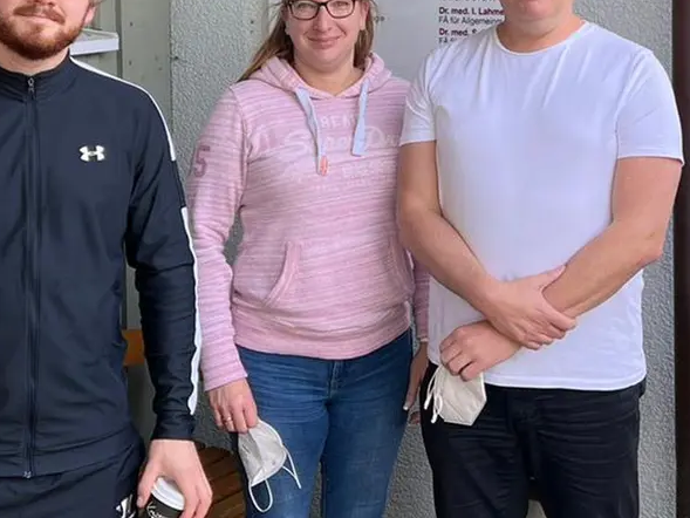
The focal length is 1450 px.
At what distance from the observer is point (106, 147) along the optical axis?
270 centimetres

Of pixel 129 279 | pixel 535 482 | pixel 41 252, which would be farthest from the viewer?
pixel 129 279

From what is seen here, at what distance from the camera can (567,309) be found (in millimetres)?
2889

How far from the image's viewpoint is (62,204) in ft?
8.66

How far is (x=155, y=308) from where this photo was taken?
2847mm

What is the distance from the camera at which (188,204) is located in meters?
3.33

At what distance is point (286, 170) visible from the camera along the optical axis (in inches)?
125

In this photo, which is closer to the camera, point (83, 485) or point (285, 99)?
point (83, 485)

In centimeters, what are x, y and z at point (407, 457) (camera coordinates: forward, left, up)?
(414, -18, -56)

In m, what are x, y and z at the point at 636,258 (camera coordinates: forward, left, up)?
(2.87, -0.58, 0.00)

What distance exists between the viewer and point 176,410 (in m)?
2.83

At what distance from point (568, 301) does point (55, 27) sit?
44.1 inches

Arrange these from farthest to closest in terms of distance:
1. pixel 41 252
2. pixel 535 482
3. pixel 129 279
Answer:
pixel 129 279 → pixel 535 482 → pixel 41 252

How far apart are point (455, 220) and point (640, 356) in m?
0.48

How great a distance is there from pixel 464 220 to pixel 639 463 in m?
0.92

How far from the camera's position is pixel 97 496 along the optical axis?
8.94 ft

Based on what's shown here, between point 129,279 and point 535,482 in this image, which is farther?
point 129,279

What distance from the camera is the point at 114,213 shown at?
2.72 meters

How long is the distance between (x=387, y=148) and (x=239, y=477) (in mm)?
1280

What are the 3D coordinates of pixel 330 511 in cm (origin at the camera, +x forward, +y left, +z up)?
(344, 3, -59)

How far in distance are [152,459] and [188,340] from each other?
24 cm

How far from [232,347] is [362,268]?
34cm

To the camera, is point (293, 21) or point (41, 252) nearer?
point (41, 252)
